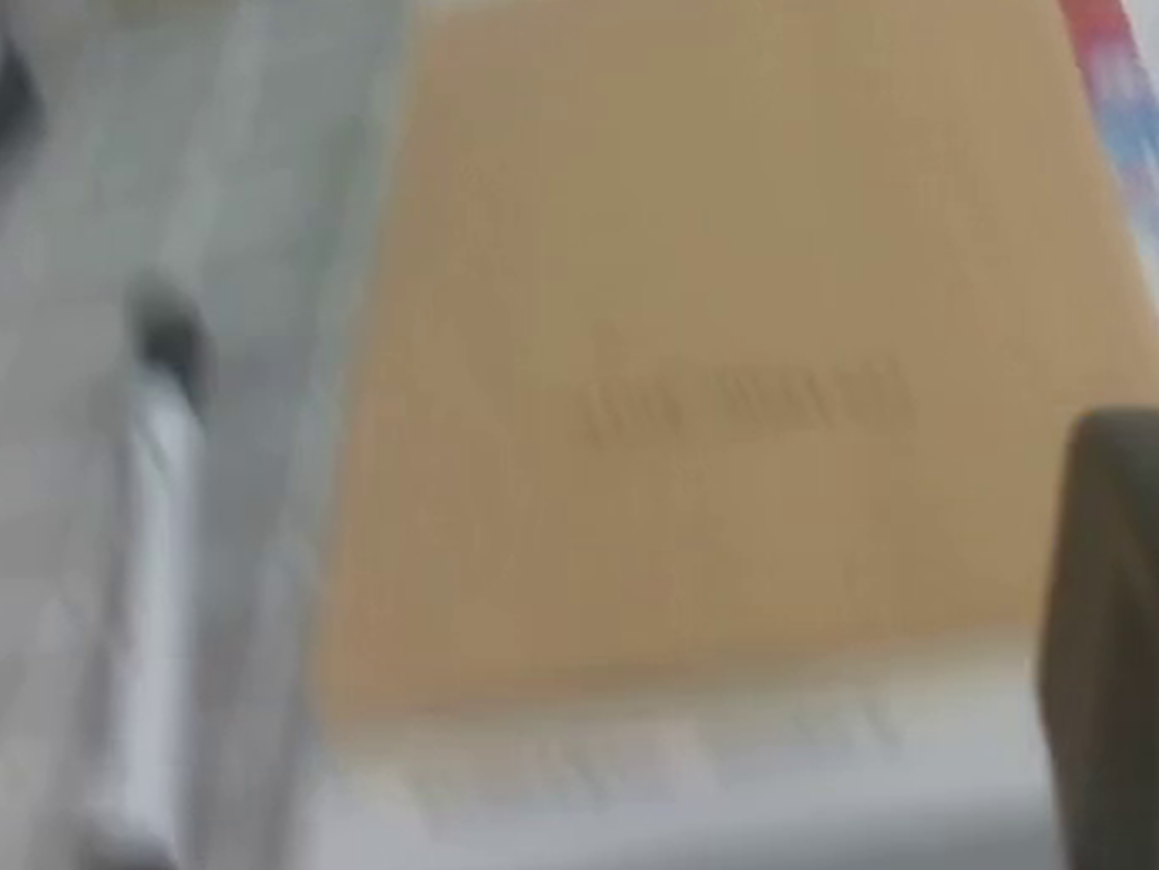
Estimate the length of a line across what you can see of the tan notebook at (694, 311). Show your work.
True span ~ 14.0 cm
Endpoints: (358, 376), (1123, 230)
Span in pixels = sqrt((1123 - 358)**2 + (376 - 230)**2) = 779 px
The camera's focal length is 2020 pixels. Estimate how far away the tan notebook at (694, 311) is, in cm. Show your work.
Depth = focal length * true span / span in pixels = 2020 * 14.0 / 779 = 36.3 cm
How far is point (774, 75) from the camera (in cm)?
42.1
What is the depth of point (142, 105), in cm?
56.1
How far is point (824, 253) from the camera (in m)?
0.37
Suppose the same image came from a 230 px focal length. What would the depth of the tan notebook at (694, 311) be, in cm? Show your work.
Depth = focal length * true span / span in pixels = 230 * 14.0 / 779 = 4.1 cm
